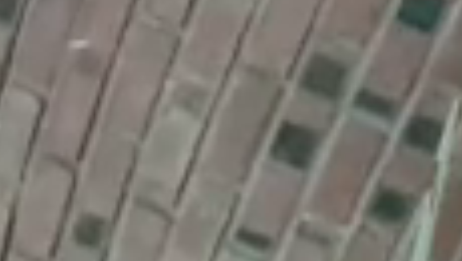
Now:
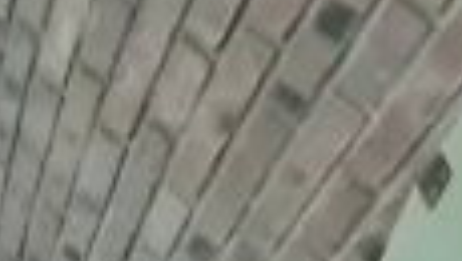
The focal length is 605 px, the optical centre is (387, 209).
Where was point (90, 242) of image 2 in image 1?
out of view
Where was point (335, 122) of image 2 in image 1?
out of view
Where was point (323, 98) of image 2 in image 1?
out of view
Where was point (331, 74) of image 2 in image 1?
out of view
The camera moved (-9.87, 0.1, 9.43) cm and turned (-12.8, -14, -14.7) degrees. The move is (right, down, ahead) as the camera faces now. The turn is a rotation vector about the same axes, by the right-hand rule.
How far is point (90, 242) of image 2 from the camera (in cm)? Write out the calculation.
Same point in image 1: out of view, so can't triangulate
Depth ≈ 86.1 cm
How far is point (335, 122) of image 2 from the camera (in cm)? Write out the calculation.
Same point in image 1: out of view, so can't triangulate
Depth ≈ 65.0 cm
